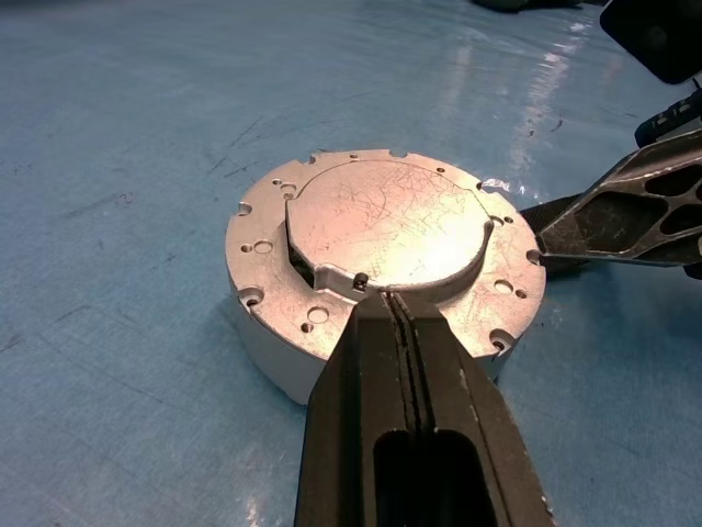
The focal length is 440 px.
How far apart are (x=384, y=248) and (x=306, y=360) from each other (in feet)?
0.116

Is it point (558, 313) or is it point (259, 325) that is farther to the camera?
point (558, 313)

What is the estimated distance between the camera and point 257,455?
114 millimetres

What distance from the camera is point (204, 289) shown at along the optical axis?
0.155 metres

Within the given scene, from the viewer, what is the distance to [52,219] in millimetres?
175

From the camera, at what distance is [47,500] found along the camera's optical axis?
10.1 centimetres

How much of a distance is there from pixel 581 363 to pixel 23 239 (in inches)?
8.29

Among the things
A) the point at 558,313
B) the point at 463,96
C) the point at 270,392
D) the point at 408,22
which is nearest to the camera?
the point at 270,392

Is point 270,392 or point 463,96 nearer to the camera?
point 270,392

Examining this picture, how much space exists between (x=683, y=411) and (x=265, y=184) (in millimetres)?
153

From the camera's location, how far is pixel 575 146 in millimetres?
279

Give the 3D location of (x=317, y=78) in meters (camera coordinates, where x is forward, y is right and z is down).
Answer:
(0.322, -0.025, -0.141)

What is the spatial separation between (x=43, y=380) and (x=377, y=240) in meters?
0.104

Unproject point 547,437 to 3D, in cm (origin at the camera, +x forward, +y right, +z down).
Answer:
(12.6, 5.8, 5.0)

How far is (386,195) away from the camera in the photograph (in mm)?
131

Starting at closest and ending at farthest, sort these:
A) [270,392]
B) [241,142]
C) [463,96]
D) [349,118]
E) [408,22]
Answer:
[270,392] < [241,142] < [349,118] < [463,96] < [408,22]

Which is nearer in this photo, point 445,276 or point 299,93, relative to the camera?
point 445,276

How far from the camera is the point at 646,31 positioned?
141 mm

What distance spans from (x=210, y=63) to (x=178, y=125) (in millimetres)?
106

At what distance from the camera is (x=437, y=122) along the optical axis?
0.285 meters

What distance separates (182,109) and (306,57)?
0.455 ft

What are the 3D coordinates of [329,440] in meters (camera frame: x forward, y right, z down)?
(0.060, -0.003, 0.024)

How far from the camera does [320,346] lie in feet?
0.332
